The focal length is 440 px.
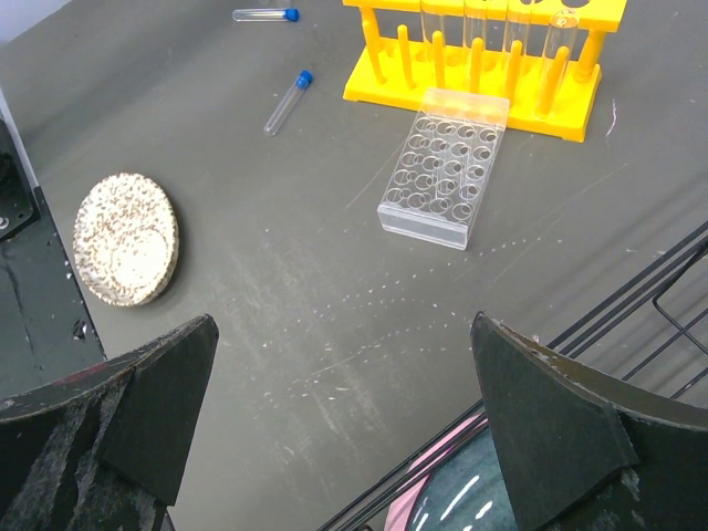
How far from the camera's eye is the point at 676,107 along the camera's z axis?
375 millimetres

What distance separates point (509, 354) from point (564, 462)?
0.109 feet

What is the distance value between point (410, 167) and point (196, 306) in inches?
9.19

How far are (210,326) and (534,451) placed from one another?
105mm

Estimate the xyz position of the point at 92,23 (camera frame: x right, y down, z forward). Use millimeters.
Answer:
(-373, -350, 610)

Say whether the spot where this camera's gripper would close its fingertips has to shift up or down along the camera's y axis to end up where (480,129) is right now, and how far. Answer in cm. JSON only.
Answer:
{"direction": "up", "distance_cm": 14.0}

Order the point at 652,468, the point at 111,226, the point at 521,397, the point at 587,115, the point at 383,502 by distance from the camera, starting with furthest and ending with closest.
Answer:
the point at 111,226
the point at 587,115
the point at 383,502
the point at 521,397
the point at 652,468

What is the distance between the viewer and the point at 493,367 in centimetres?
12.8

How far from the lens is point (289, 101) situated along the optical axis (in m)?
0.473

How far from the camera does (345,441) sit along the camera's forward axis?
1.090 feet

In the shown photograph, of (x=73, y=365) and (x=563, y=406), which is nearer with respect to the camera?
(x=563, y=406)

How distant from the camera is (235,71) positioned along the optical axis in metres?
0.509

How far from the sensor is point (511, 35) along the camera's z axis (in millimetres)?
348

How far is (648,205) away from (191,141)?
45.1cm

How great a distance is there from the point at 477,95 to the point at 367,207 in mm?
138

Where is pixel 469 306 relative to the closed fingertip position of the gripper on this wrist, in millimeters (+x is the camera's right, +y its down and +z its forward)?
(97, 10, 201)

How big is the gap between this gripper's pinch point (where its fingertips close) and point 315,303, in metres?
0.233

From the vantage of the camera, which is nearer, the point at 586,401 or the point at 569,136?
the point at 586,401

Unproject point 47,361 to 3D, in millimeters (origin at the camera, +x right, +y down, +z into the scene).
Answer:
(-295, 89, 413)

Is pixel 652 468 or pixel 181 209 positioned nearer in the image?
pixel 652 468

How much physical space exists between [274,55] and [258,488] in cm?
45.3

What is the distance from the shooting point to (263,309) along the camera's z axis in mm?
388

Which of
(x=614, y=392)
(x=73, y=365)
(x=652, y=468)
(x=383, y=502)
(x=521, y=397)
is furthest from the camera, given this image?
(x=73, y=365)

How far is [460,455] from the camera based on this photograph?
25.9cm

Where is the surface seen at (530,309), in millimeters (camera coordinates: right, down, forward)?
(138, 31, 339)

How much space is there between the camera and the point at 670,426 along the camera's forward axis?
0.060m

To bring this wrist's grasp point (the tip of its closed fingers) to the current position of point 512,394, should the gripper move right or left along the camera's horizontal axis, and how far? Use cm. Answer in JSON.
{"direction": "right", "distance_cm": 4.5}
